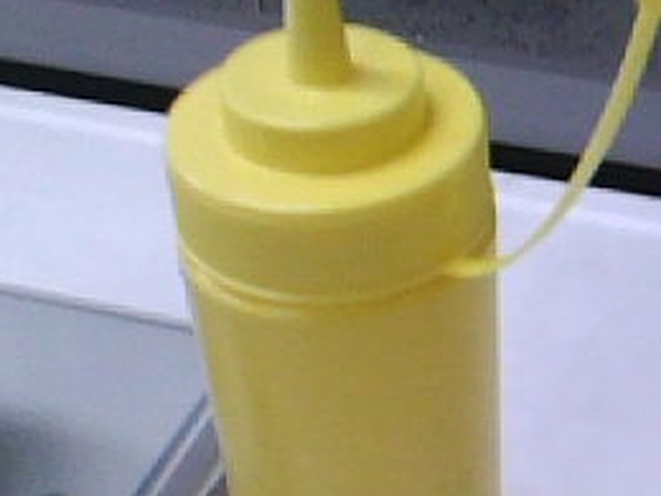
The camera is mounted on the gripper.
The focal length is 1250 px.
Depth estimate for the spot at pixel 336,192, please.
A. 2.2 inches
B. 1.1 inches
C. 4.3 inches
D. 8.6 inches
D
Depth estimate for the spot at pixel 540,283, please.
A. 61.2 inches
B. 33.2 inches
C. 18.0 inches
C
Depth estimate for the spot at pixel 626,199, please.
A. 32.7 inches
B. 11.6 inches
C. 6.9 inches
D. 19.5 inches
D
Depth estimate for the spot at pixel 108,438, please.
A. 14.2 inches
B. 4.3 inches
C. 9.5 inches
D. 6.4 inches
A
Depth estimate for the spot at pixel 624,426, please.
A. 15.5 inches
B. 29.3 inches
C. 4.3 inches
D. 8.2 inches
A
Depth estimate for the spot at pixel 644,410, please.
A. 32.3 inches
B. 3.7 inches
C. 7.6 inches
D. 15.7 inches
D
